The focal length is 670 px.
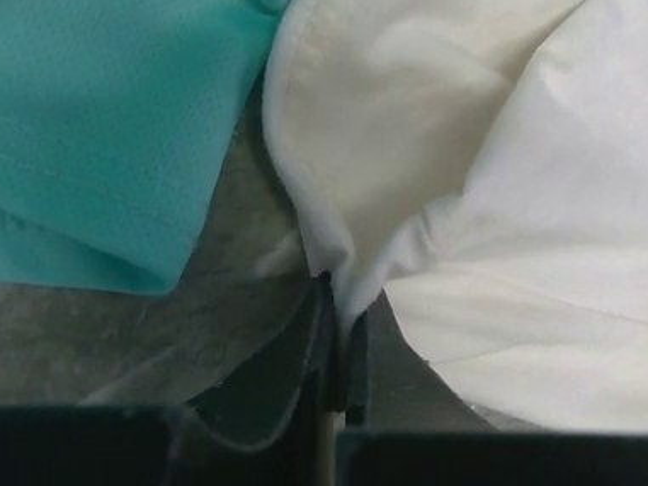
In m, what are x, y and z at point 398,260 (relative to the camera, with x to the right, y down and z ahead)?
(0.017, 0.004, 0.152)

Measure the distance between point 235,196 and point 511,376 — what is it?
91 mm

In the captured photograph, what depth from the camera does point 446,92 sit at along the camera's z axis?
0.152m

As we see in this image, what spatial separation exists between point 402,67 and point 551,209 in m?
0.055

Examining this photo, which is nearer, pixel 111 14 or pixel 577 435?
pixel 577 435

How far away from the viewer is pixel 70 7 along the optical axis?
11.4cm

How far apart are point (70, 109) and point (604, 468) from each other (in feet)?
0.363

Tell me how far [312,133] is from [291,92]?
1.0 cm

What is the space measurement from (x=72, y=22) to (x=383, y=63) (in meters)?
0.063

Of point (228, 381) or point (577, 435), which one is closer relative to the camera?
point (577, 435)

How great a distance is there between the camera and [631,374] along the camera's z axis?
0.201m

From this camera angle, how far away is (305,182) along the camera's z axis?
0.467 ft

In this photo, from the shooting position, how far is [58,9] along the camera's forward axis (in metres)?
0.113

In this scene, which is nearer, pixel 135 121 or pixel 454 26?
pixel 135 121

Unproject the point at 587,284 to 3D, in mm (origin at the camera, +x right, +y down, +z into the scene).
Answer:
(75, 12, 184)

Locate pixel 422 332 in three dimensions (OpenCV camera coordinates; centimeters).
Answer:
(2.4, 2.2, 16.1)

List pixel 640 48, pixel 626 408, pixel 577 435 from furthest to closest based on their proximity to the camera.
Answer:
pixel 626 408
pixel 640 48
pixel 577 435

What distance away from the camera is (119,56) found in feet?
0.395

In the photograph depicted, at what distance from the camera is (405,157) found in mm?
153

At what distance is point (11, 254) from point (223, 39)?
2.15 inches

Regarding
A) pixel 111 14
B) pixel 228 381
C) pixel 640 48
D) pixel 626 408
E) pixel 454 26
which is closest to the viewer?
pixel 228 381

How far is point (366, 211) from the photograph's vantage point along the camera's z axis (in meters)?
0.151

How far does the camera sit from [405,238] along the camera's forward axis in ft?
0.494
